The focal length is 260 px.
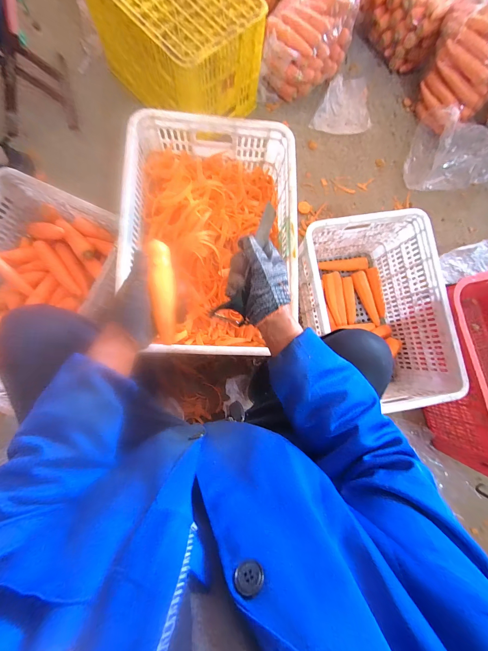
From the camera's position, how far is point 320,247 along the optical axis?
34.99 inches

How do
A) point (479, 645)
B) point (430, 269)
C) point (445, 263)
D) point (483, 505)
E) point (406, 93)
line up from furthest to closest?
point (406, 93), point (445, 263), point (483, 505), point (430, 269), point (479, 645)

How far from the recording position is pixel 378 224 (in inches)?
31.01

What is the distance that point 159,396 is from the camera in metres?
0.85

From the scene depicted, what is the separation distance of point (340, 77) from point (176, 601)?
1.62 metres

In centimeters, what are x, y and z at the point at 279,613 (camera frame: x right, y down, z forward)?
(2.2, 17.8, 16.1)

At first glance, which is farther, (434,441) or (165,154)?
(434,441)

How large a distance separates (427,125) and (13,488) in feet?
5.27

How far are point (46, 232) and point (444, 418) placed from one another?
1305mm

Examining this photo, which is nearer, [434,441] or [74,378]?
[74,378]

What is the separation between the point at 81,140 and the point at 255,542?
1341 mm

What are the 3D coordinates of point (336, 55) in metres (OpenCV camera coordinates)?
(0.359, -1.043, 1.010)

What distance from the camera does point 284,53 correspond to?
3.172 feet

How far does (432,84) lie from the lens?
3.658 feet

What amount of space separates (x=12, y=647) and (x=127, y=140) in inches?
33.02

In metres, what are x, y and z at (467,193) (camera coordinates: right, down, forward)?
(0.954, -0.562, 1.115)

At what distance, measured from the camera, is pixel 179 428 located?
349 mm

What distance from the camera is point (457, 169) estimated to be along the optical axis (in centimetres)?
110.6

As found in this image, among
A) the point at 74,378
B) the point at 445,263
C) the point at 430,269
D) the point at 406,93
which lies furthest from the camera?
the point at 406,93

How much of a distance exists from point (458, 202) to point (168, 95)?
4.020 ft

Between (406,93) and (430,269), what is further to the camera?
(406,93)

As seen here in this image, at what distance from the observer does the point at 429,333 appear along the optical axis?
797 millimetres

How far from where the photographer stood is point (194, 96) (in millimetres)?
839
